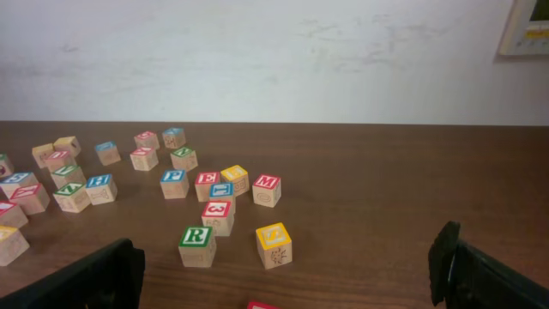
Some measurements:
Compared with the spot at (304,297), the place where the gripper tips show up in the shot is higher.
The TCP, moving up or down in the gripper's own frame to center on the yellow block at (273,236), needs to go 12.9 cm down.
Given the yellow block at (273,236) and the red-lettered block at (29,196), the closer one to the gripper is the yellow block.
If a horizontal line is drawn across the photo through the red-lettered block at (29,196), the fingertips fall below it.
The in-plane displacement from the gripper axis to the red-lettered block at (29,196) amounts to 33.6 cm to the left and 14.1 cm down.
